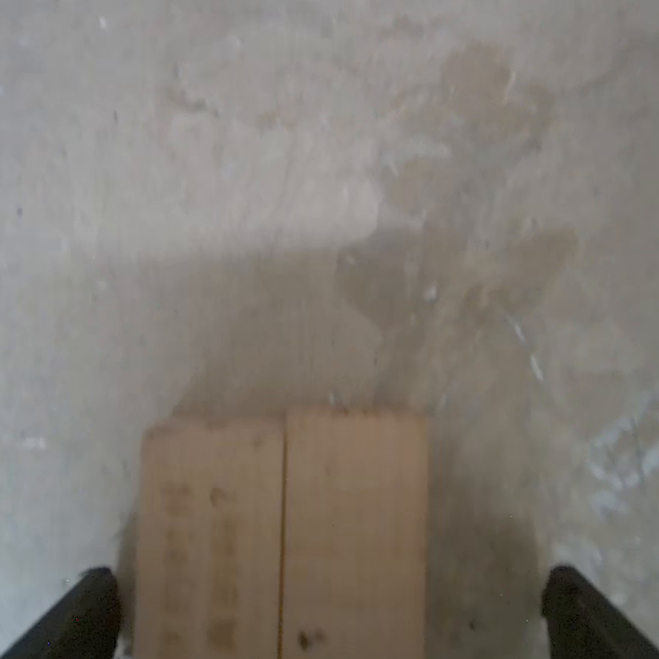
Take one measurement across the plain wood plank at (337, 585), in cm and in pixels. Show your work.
Actual size: about 2.4 cm
Edges: (284, 584), (424, 588)
Size in pixels = sqrt((424 - 284)^2 + (588 - 584)^2) = 140 px
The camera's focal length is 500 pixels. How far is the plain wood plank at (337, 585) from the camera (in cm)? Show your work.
Depth = focal length * actual size / size in pixels = 500 * 2.4 / 140 = 8.6 cm
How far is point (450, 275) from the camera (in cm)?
10.2
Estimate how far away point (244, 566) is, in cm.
8.5
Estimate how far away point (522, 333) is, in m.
0.103
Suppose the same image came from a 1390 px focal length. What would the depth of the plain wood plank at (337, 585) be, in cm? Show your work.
Depth = focal length * actual size / size in pixels = 1390 * 2.4 / 140 = 23.8 cm
